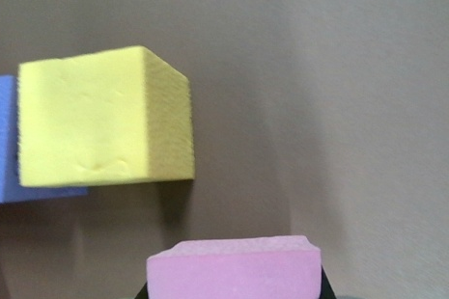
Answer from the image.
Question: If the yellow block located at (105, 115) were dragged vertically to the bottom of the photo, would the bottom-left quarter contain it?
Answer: yes

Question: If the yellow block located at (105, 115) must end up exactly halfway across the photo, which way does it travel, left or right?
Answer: right

